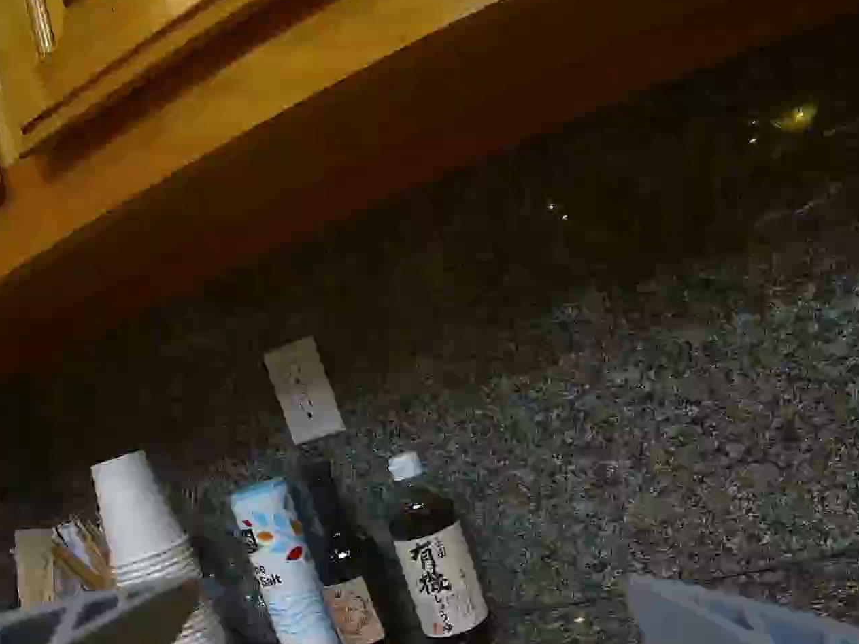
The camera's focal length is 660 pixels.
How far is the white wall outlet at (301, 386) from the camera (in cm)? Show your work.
Actual size ≈ 11.1 cm
Edges: (286, 344), (319, 437)
Apparent size = √((319 - 286)² + (437 - 344)²) = 99 px
Depth = focal length × actual size / apparent size = 660 × 11.1 / 99 = 74.0 cm
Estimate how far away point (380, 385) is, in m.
0.703
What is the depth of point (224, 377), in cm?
77.2
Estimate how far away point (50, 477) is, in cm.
90.3
